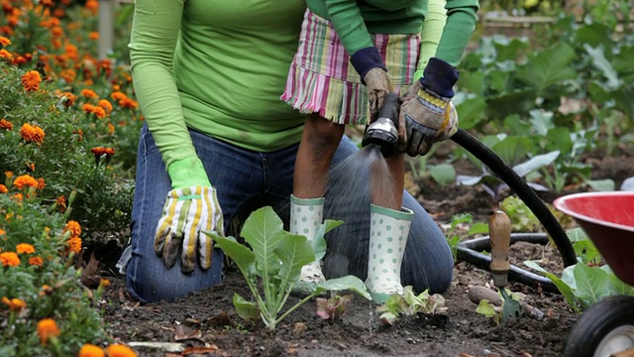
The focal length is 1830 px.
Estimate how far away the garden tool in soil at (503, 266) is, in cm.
417.2
